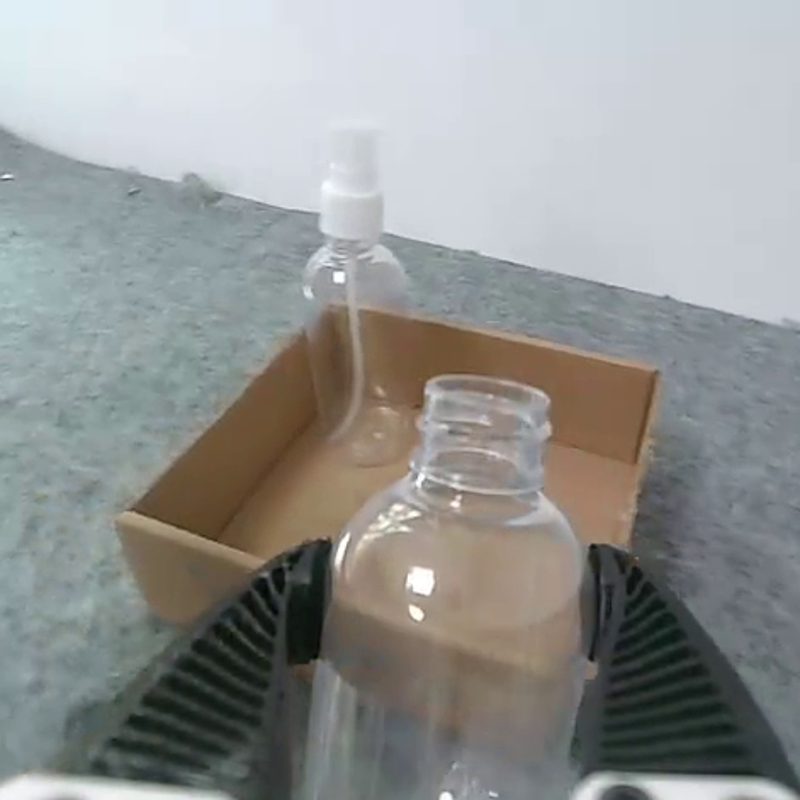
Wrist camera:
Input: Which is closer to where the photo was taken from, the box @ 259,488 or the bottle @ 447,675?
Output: the bottle
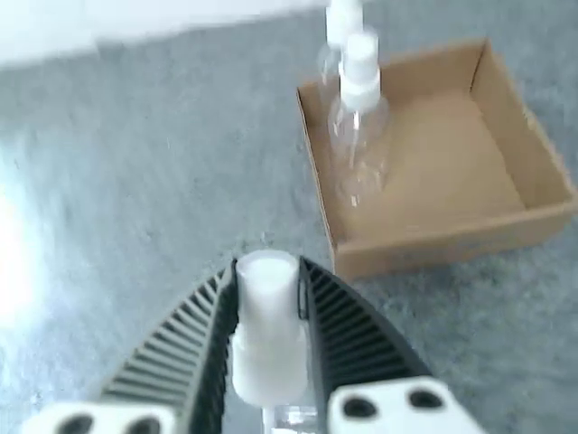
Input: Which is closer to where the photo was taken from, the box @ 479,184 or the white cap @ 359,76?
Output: the white cap
